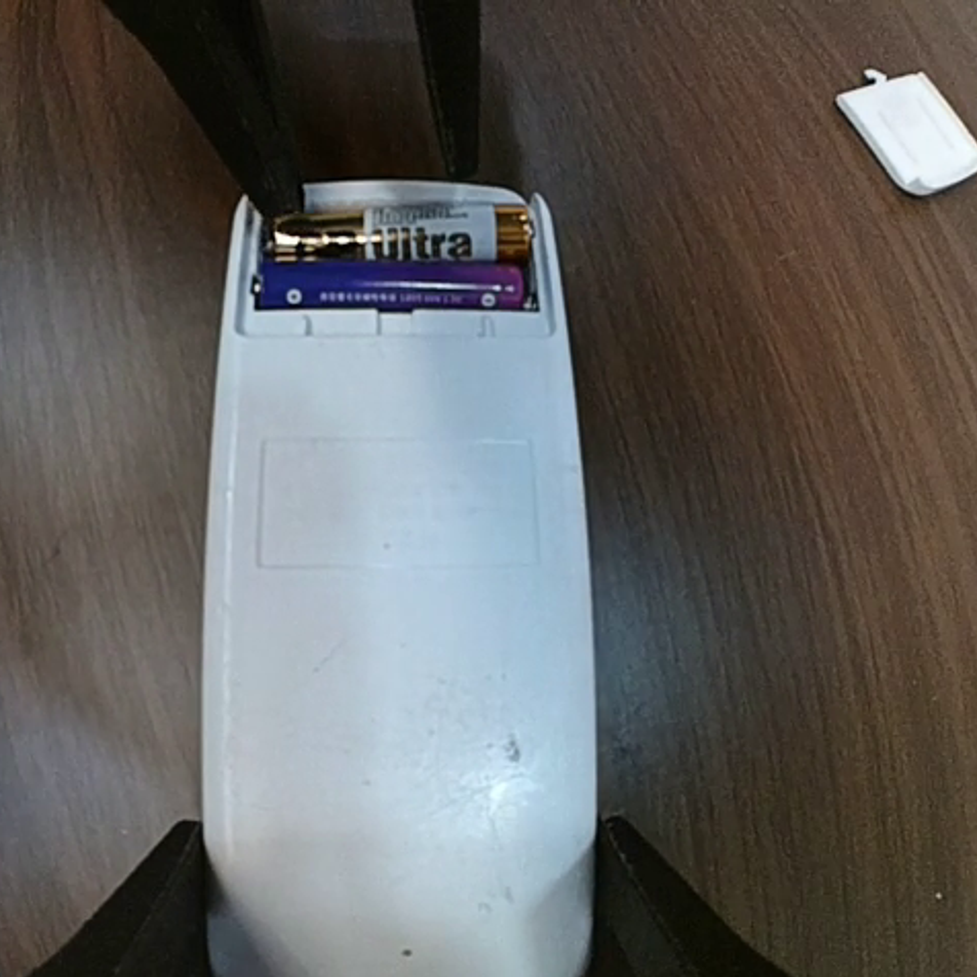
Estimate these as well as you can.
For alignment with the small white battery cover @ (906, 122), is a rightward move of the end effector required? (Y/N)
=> Y
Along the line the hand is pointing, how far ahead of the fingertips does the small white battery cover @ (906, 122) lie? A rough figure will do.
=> 0.10 meters
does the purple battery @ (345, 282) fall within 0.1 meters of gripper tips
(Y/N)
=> Y
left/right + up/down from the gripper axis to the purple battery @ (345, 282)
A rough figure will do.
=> left 0.01 meters and up 0.07 meters
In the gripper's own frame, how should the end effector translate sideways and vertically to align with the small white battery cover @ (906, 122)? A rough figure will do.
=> right 0.14 meters and up 0.12 meters
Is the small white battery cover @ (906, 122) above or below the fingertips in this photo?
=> above
